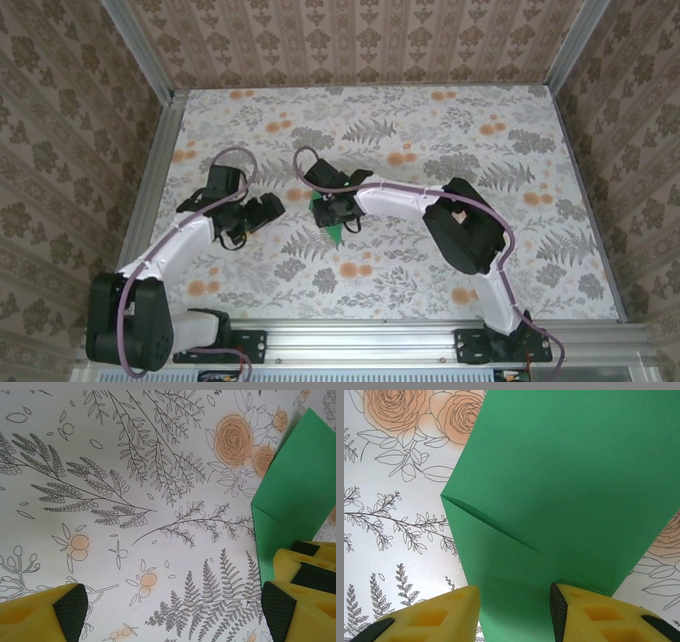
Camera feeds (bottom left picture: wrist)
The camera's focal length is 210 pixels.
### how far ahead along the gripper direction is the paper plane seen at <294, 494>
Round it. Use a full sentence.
Along the tool axis, the paper plane seen at <294, 494> sits beyond the tool tip by 0.12 meters.

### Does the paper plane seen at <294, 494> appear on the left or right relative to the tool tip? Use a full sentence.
To reach the paper plane seen at <294, 494>, the hand has to go right.

